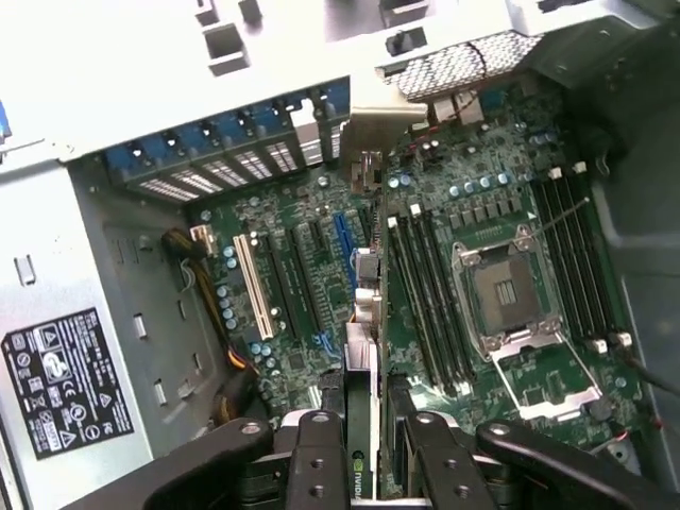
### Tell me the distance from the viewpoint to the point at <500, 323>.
344 millimetres.

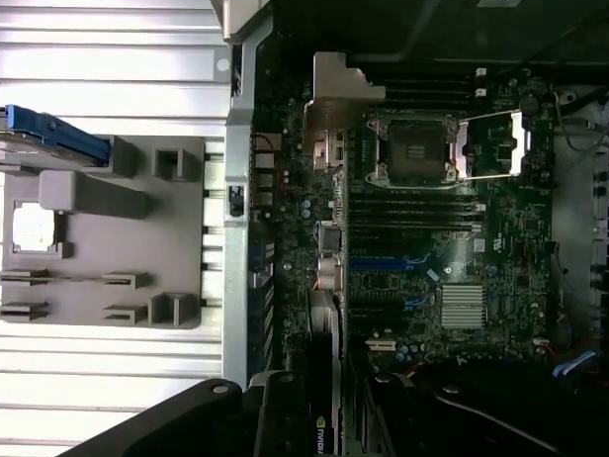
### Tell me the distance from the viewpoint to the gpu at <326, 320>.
147 millimetres.

